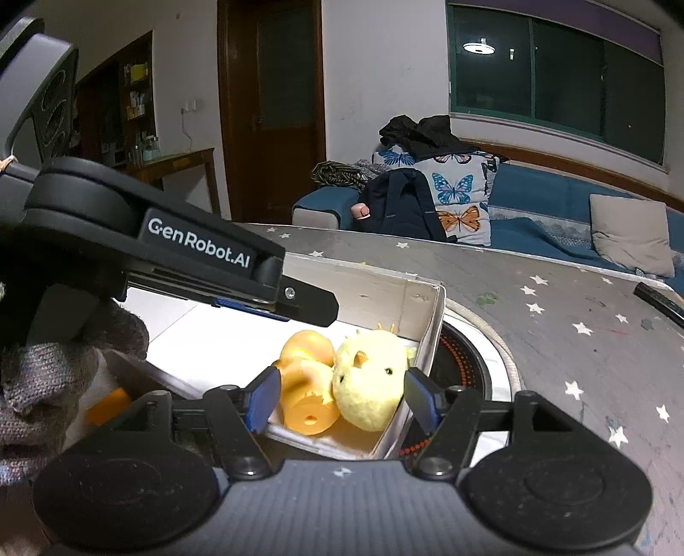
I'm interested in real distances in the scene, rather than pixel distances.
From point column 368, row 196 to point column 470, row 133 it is 1.3 m.
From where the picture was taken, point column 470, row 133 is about 1.9 m away.
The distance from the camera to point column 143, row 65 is 2.0 m.
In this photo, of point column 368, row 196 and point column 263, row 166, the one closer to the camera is point column 368, row 196.
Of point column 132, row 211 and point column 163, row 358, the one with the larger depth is point column 163, row 358.
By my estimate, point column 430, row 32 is 1.4 m from the camera.
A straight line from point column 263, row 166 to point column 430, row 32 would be 1.6 m long.
